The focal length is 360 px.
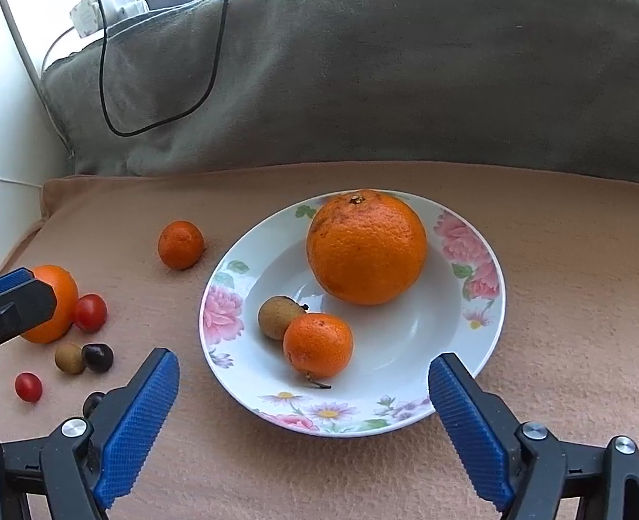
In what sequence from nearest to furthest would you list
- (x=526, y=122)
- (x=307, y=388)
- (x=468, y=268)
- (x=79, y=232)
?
(x=307, y=388)
(x=468, y=268)
(x=526, y=122)
(x=79, y=232)

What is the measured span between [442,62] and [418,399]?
22.6 centimetres

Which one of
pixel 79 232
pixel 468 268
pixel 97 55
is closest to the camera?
pixel 468 268

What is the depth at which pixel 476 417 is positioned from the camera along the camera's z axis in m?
0.078

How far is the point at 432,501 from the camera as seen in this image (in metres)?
0.134

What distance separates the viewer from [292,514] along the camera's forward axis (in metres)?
0.141

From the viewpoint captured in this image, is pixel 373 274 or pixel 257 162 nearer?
pixel 373 274

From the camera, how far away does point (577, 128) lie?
0.737 ft

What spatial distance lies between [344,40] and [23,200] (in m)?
0.480

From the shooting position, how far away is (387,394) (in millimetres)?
165

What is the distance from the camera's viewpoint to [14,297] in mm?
107

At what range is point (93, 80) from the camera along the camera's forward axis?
328 millimetres

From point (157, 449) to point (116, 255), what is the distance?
220mm

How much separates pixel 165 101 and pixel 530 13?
33.6 cm

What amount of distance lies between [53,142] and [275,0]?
16.47 inches

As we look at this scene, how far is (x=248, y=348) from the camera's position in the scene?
0.654 ft

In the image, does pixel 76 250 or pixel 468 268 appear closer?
pixel 468 268

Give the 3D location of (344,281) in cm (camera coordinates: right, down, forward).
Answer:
(1.4, 1.2, 19.6)

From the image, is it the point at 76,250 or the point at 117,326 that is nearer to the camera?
the point at 117,326

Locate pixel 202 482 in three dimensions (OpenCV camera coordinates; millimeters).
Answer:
(-61, 119, 158)

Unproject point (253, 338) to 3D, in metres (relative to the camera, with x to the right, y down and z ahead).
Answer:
(-0.039, 0.046, 0.208)

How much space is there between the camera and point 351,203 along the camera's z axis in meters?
0.206

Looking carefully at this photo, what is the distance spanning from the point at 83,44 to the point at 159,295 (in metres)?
0.385
